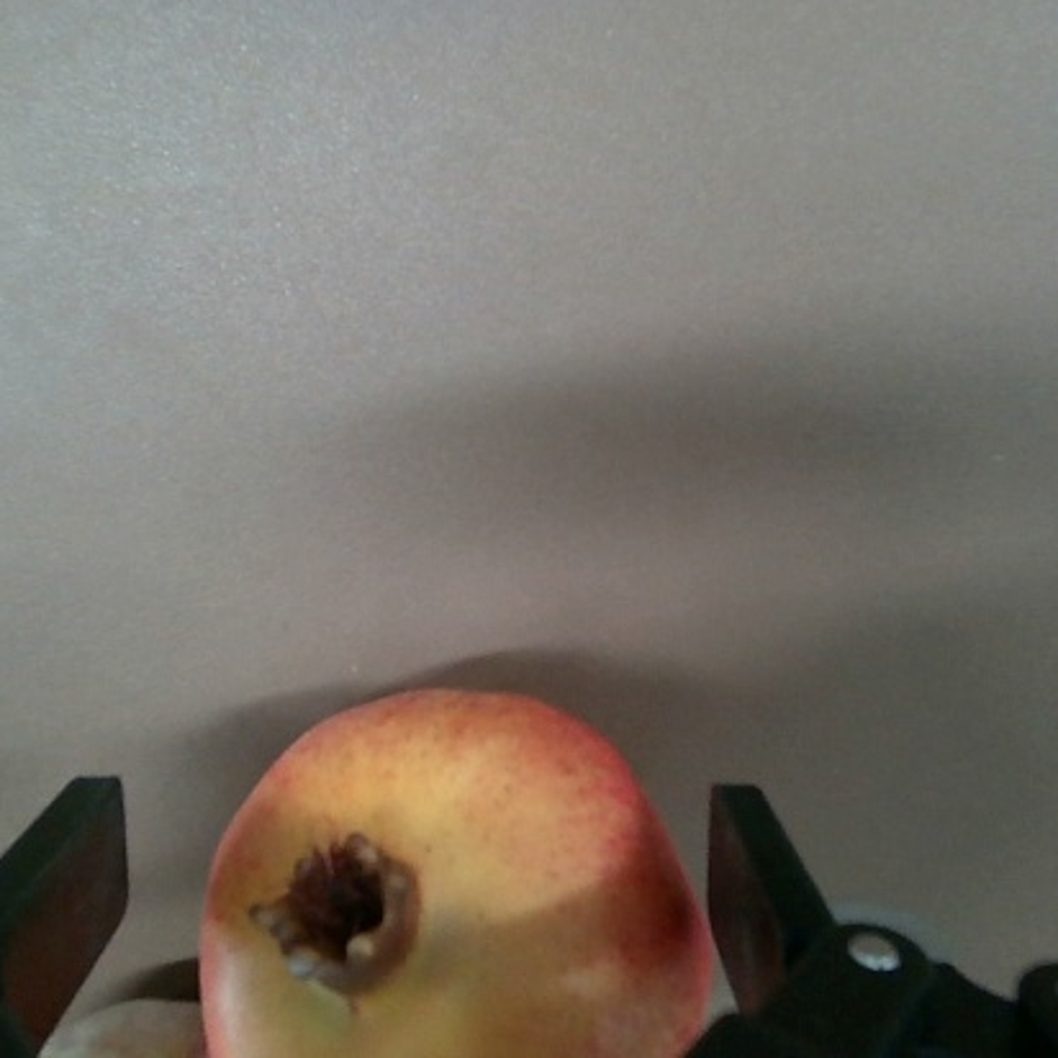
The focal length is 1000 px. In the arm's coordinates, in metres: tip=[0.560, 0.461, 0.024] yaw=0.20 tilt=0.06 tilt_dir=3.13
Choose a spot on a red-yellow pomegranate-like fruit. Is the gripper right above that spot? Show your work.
Red-yellow pomegranate-like fruit: pixel (448, 894)
Going straight down, the gripper lands at: (426, 807)
Gap right in the picture ~ 0.007 m
Gap up in the picture ~ 0.005 m (measured in the arm's xy plane; from this camera angle, the point appears below the landing spot)
Picture right, in the arm's axes = (cos(yaw), sin(yaw)) = (cos(0.20), sin(0.20)) = (0.980, 0.199)
Picture up, in the arm's axes = (-sin(yaw), cos(yaw)) = (-0.199, 0.980)
Move = gap right * picture right + gap up * picture up = 0.007 * (0.980, 0.199) + 0.005 * (-0.199, 0.980) = (0.006, 0.006) m
Target = tip + move = (0.560, 0.461) + (0.006, 0.006) = (0.566, 0.467) m
Distance to move = sqrt(0.006**2 + 0.006**2) = 0.008 m
Lined up (within 0.02 m)? 0.008 < 0.02, so yes
